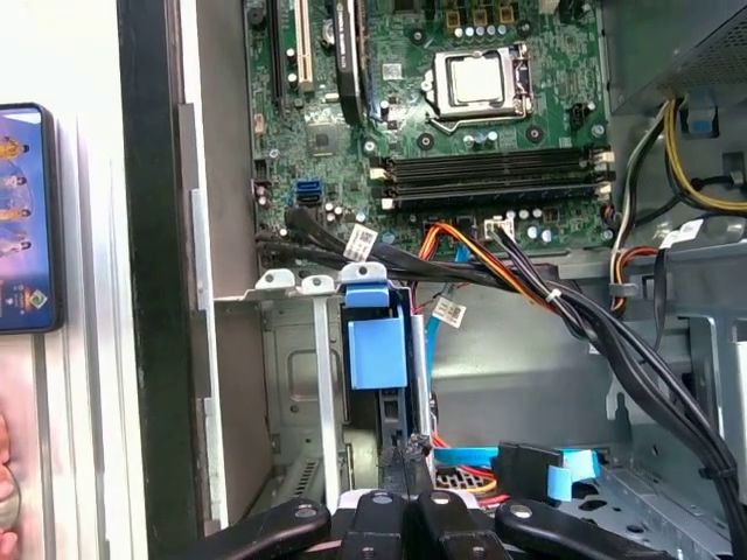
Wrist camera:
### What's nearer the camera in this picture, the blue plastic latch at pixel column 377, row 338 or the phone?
Going with the blue plastic latch.

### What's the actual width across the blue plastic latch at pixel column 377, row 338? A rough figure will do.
Maybe 21 millimetres.

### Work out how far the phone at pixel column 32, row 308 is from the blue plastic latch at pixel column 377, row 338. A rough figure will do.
It comes to 290 millimetres.

